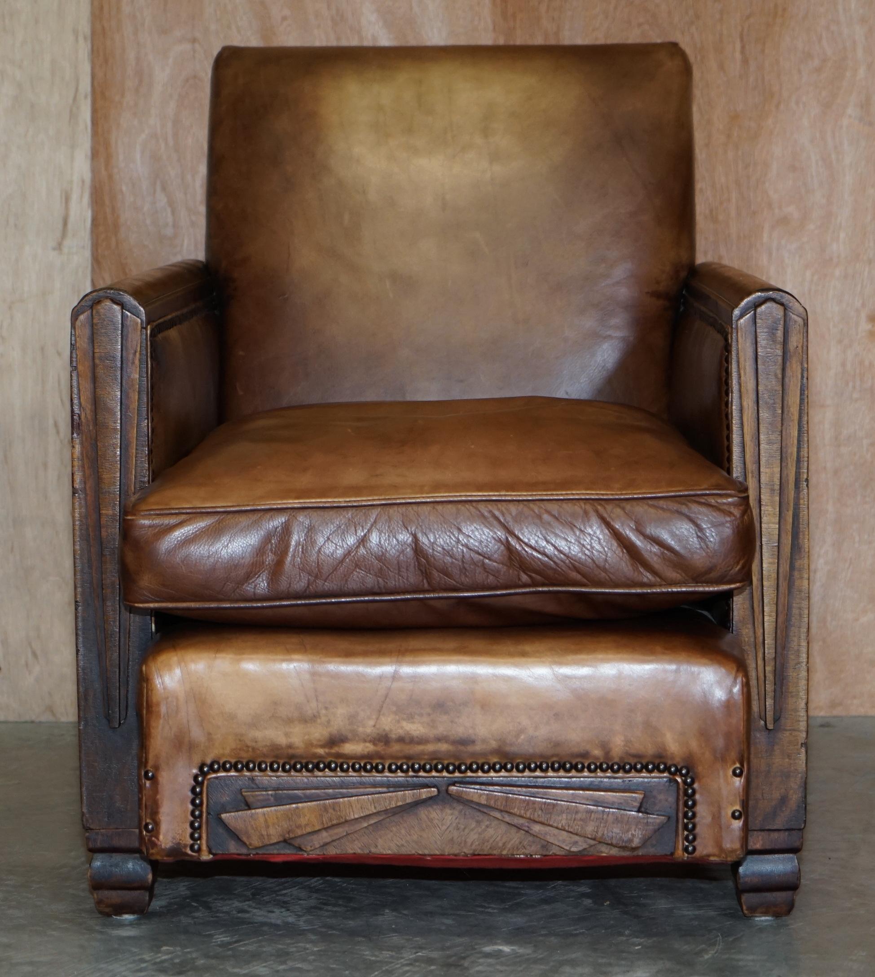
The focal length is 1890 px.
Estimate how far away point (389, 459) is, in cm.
176.3
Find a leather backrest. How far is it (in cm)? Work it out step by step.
Pixel: (449, 220)
Edge pixels: (207, 231), (692, 212)
Apparent size = √((692 − 207)² + (231 − 212)²) = 485 px
Physical size ≈ 56.9 cm
Distance = focal length × physical size ÷ apparent size = 1890 × 56.9 ÷ 485 = 221.7 cm
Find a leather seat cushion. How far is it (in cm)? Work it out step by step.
Pixel: (435, 515)
Edge pixels: (127, 525), (747, 505)
Apparent size = √((747 − 127)² + (525 − 505)²) = 620 px
Physical size ≈ 55.5 cm
Distance = focal length × physical size ÷ apparent size = 1890 × 55.5 ÷ 620 = 169.2 cm
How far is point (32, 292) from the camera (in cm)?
244.8
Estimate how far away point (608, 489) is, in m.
1.70
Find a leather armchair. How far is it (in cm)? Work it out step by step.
Pixel: (446, 490)
Edge pixels: (435, 860), (452, 51)
Apparent size = √((452 − 435)² + (860 − 51)²) = 809 px
Physical size ≈ 75.9 cm
Distance = focal length × physical size ÷ apparent size = 1890 × 75.9 ÷ 809 = 177.3 cm
